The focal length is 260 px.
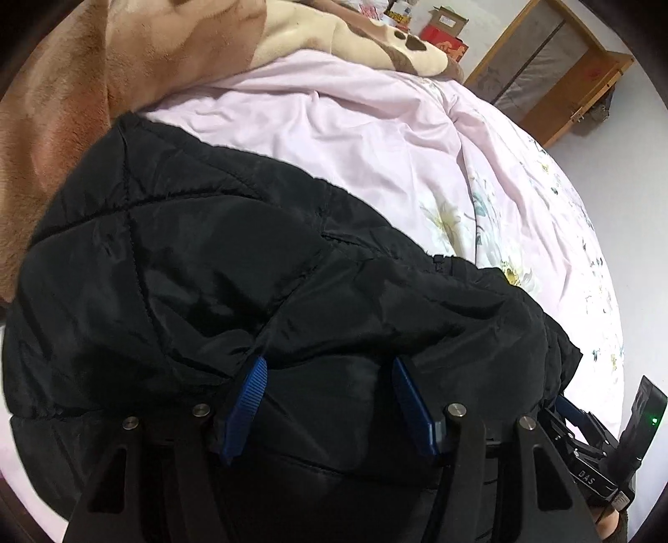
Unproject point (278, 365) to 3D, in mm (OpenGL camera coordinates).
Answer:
(-24, -34, -112)

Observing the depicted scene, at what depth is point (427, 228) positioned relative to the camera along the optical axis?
0.912 feet

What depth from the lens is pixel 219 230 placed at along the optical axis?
0.392ft

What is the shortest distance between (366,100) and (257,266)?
1.220 feet

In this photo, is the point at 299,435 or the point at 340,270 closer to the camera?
the point at 299,435

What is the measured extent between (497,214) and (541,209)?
0.23 m

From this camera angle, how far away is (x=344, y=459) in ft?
0.29

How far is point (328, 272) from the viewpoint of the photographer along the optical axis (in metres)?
0.12

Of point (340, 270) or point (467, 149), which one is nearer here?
point (340, 270)

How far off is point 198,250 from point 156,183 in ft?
0.20

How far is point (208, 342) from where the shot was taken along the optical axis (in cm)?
11.0

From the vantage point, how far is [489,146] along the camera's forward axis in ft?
1.38

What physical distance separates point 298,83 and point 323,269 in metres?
0.35

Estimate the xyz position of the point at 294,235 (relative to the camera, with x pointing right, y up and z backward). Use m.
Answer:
(-0.018, 0.028, -0.124)

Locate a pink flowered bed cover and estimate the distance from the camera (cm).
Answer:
(375, 125), 31.8 cm

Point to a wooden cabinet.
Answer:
(555, 70)

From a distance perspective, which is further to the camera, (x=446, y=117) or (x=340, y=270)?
(x=446, y=117)

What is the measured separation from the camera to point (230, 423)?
0.07m

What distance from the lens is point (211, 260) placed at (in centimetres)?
11.4

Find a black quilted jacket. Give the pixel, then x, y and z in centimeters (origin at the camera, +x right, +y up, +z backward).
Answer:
(200,259), at (-6.4, 1.6, -11.4)
